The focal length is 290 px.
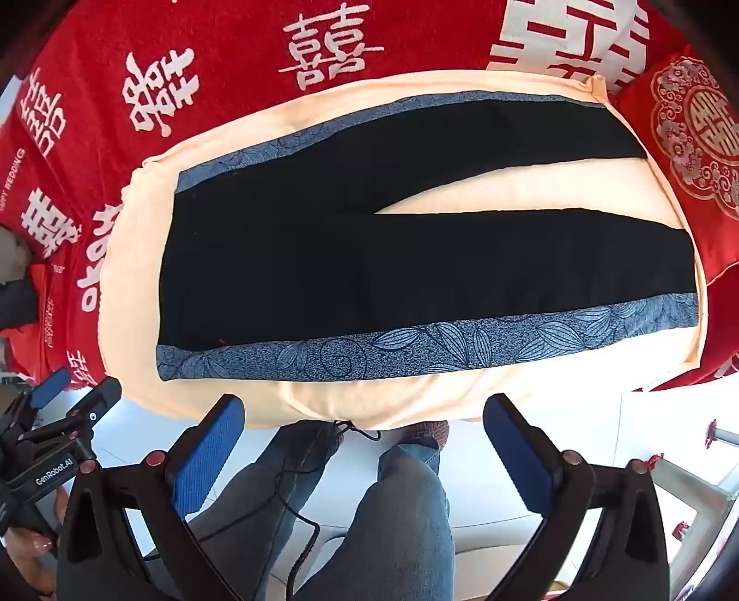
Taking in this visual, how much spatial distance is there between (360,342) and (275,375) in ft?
0.371

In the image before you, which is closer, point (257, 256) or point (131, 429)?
point (257, 256)

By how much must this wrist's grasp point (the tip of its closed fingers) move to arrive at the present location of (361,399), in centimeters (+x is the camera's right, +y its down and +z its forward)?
(-0.2, 6.3, 19.2)

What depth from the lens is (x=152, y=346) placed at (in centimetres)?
38.5

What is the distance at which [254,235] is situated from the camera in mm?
344

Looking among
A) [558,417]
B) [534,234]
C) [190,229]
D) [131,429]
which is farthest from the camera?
[131,429]

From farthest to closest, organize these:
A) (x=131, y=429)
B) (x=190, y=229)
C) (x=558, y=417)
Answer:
(x=131, y=429), (x=558, y=417), (x=190, y=229)

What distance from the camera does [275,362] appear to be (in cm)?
31.6

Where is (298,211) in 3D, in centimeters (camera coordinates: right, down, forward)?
(-8.0, -12.9, 33.6)

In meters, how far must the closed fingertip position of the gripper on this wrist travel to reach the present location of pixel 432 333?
0.165

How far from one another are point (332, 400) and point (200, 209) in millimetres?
349

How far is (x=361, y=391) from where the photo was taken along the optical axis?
1.048ft

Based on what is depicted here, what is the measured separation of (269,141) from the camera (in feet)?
1.262

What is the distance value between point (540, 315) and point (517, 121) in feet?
0.899

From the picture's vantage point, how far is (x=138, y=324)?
0.394 m

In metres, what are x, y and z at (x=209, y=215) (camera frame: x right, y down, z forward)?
(-0.231, -0.148, 0.367)

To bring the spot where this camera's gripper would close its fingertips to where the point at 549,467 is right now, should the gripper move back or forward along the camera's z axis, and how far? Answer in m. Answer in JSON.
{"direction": "back", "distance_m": 0.070}

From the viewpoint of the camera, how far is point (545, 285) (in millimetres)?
259

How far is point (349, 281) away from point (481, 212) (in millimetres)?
169

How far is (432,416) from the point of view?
1.091 feet

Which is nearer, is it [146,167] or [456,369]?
[456,369]

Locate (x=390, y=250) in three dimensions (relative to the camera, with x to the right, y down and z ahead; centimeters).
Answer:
(3.0, -6.7, 29.5)

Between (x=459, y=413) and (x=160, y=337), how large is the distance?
0.431 meters

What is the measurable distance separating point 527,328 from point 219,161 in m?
0.519

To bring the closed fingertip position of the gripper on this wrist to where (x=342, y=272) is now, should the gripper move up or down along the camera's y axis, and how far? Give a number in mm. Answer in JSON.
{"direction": "up", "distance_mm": 81}

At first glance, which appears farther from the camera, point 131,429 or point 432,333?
point 131,429

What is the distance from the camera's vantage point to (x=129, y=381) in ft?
1.285
